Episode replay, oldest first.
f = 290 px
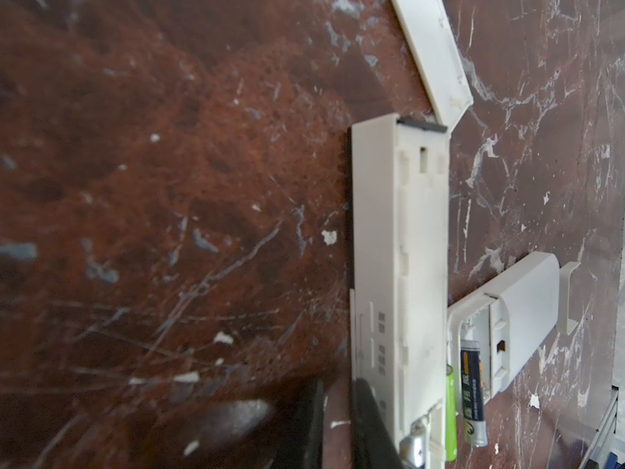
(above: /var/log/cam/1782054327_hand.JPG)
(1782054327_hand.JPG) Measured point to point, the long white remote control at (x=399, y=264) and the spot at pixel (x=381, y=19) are 8.4 centimeters apart.
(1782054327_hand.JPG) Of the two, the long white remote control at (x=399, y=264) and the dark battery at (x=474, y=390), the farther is the dark battery.
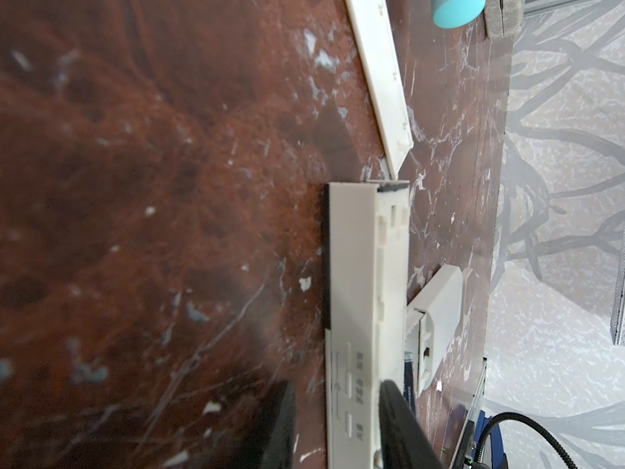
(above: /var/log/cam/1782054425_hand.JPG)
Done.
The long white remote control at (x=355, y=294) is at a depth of 9.6 centimeters.
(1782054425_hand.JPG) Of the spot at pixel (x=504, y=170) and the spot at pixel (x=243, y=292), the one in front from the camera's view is the spot at pixel (x=243, y=292).
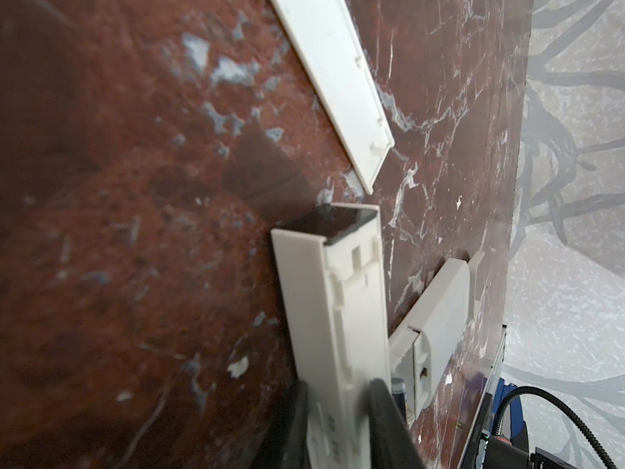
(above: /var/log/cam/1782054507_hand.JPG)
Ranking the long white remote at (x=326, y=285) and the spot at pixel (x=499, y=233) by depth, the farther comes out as the spot at pixel (x=499, y=233).
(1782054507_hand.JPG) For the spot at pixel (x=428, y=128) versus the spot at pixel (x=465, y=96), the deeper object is the spot at pixel (x=465, y=96).
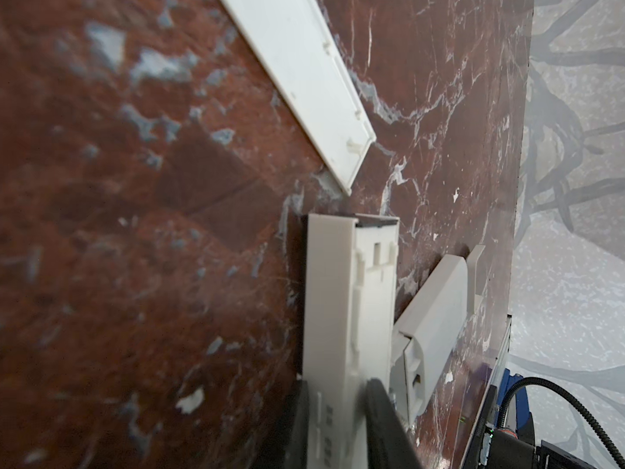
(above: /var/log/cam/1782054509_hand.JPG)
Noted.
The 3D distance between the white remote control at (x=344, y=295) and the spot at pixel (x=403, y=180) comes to 8.8 centimeters.
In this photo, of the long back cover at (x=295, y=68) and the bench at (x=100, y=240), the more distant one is the long back cover.
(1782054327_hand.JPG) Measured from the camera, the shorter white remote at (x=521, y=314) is 15.5 centimeters away.
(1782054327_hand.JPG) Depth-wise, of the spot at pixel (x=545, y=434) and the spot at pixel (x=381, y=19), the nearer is the spot at pixel (x=381, y=19).
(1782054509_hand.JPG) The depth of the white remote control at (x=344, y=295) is 8.4 centimeters.
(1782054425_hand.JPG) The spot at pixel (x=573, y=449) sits 56.5 centimeters from the camera.
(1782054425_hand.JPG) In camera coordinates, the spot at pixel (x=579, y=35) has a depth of 52.7 centimeters.
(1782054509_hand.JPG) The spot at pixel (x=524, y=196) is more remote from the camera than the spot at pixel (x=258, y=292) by 47.1 centimeters.
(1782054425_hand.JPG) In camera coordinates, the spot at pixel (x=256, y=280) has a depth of 8.5 centimeters.
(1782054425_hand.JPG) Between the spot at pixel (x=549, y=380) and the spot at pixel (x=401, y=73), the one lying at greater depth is the spot at pixel (x=549, y=380).
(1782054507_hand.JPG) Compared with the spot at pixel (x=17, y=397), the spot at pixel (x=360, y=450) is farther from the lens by 4.4 centimeters.
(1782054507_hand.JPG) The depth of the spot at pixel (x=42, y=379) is 5.3 centimeters.
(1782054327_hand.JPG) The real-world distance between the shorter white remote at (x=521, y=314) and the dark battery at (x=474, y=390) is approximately 5.3 centimeters.
